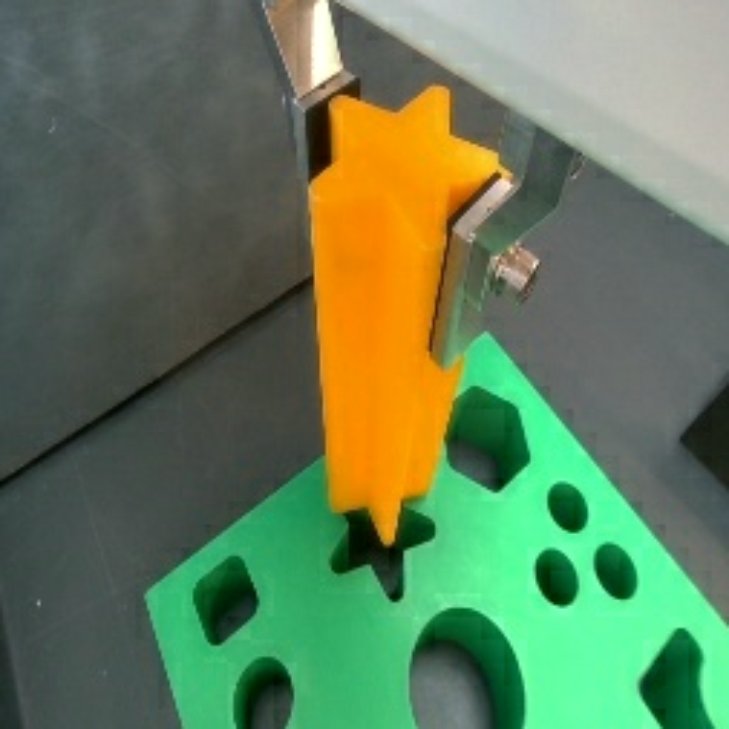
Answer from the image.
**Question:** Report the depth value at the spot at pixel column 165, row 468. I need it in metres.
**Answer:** Approx. 0.30 metres

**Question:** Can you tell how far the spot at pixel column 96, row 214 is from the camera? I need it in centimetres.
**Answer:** Approx. 30 centimetres

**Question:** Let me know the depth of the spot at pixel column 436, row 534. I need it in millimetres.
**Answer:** Approx. 236 millimetres

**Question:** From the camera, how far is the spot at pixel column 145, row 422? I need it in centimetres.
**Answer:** Approx. 32 centimetres

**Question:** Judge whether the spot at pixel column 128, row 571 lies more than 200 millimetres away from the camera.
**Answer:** Yes

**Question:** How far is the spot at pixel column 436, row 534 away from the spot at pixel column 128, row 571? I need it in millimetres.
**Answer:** Approx. 186 millimetres

